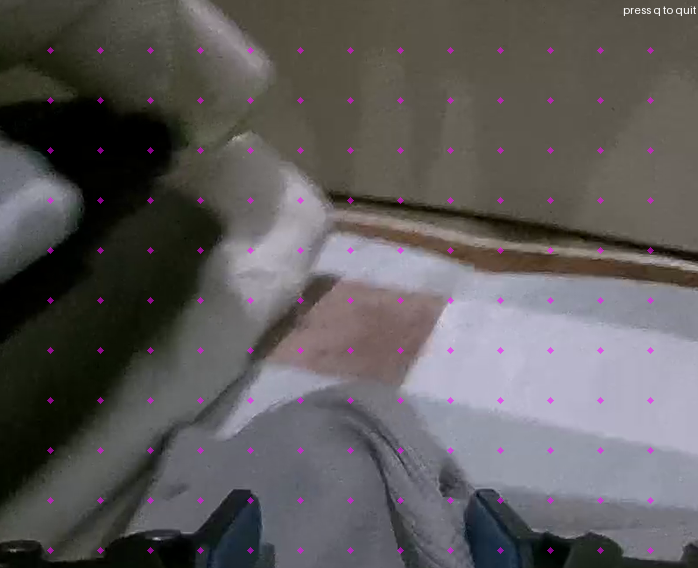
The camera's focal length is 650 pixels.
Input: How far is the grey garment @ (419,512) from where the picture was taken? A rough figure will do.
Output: Somewhere near 150 millimetres.
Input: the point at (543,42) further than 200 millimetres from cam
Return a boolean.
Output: True
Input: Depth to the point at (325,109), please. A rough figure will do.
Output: Its depth is about 350 millimetres.
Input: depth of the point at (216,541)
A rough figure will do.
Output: Around 104 millimetres.
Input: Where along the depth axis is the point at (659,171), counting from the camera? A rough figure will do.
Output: It's roughly 275 millimetres from the lens.
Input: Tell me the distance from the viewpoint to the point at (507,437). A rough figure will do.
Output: I'd estimate 221 millimetres.
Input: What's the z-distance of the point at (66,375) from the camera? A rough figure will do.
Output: Roughly 166 millimetres.
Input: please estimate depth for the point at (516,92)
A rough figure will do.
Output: Somewhere near 292 millimetres.
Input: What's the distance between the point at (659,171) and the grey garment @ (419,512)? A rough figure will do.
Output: That's roughly 208 millimetres.
